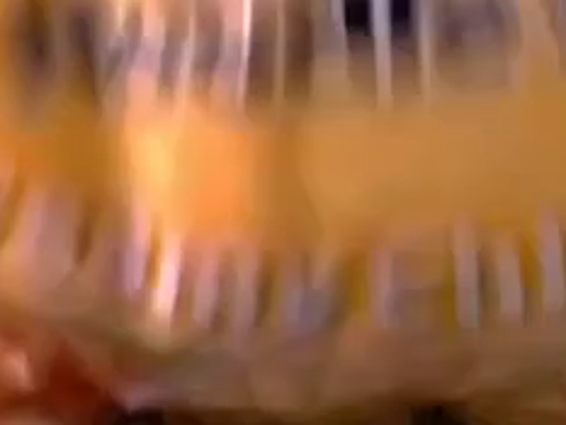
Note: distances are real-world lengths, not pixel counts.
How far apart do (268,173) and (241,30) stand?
0.040 feet

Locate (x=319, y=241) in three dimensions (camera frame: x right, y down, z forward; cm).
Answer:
(0.3, 0.3, 7.2)

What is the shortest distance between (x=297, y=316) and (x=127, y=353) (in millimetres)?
18

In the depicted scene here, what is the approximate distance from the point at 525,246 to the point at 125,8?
4.2 centimetres

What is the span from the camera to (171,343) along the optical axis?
77 mm

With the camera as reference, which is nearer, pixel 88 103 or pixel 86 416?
pixel 88 103

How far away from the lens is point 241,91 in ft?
0.21

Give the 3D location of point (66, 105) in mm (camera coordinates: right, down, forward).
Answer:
(-18, -9, 66)

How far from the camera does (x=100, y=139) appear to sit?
0.220ft

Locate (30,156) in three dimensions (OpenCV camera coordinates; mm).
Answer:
(-21, -5, 66)

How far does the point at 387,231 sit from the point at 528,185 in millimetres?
13

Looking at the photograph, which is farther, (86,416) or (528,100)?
(86,416)

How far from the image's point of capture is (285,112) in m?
0.07

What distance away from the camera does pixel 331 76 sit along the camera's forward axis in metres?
0.07

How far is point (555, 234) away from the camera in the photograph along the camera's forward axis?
0.249ft

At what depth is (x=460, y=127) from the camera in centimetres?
6.9

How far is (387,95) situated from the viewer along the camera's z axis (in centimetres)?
6.7

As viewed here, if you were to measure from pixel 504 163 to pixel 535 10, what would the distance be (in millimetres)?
13

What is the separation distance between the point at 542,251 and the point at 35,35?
0.05m

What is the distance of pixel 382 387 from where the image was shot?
8.9cm

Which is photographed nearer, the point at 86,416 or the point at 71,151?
the point at 71,151
